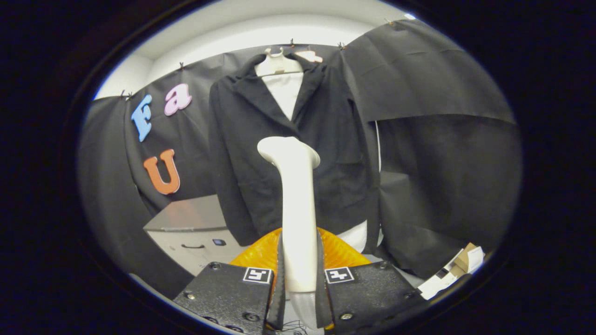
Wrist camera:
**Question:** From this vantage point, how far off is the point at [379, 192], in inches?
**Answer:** Somewhere near 40.3 in.

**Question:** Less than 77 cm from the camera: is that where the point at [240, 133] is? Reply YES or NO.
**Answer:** YES

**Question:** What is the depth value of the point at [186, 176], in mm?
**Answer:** It's roughly 689 mm from the lens.

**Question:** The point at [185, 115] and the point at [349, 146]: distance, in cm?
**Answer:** Close to 87.4 cm.

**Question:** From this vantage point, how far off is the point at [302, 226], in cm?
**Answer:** I'd say 11.4 cm.

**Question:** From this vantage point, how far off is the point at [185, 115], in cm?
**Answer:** Approximately 60.4 cm.

